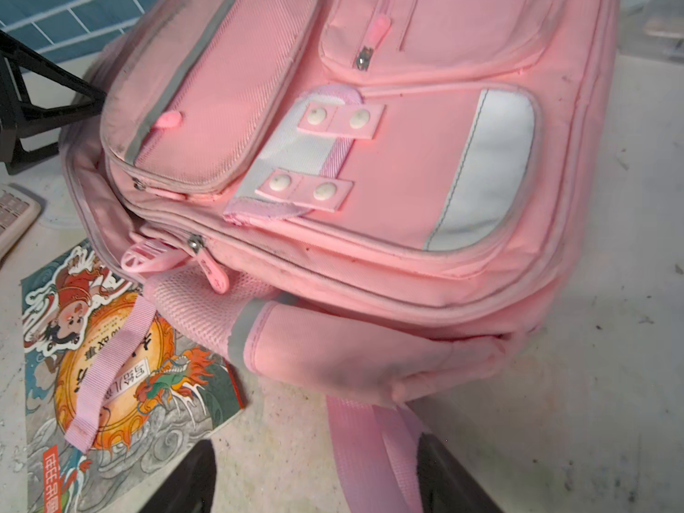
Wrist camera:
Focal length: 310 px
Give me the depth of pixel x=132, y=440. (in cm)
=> approx. 20.0 centimetres
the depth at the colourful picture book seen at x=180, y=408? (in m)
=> approx. 0.202 metres
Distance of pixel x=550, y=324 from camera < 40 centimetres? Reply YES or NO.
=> YES
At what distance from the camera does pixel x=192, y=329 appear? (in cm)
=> approx. 16.2 centimetres
